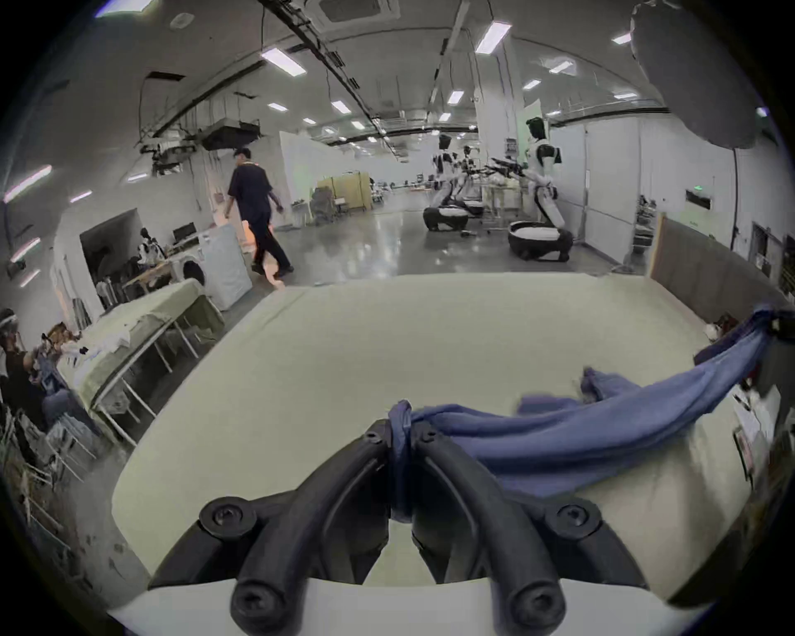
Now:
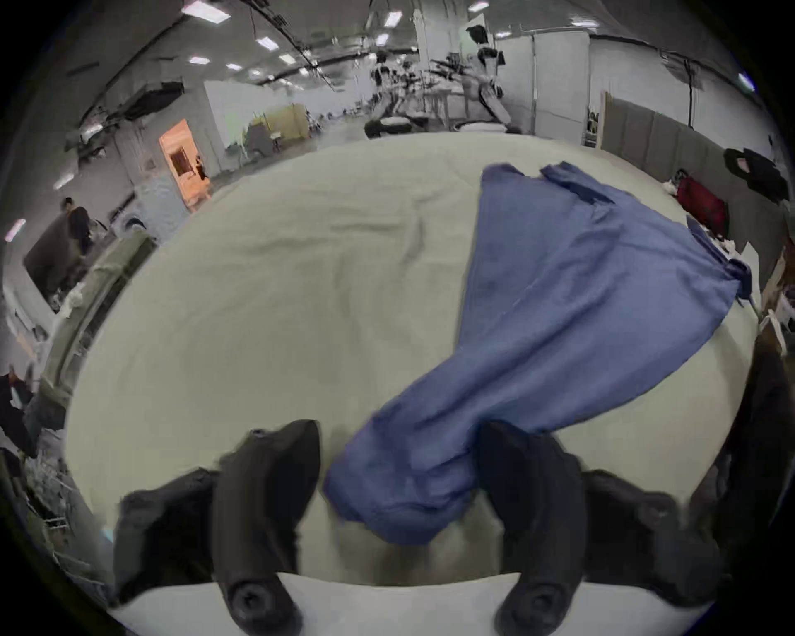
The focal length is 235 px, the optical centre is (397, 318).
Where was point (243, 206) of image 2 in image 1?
[299, 369]
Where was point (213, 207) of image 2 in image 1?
[271, 333]
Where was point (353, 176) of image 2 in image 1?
[401, 388]
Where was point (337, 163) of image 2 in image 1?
[389, 338]
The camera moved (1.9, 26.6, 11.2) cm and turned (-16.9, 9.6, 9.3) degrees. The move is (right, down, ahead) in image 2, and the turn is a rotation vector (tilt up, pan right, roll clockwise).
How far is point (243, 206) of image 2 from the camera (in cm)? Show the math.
In image 1: (299, 369)
Lens distortion: too large to triangulate
Depth ≈ 41.6 cm
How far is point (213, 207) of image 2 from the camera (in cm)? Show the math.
In image 1: (271, 333)
Lens distortion: too large to triangulate
Depth ≈ 51.8 cm
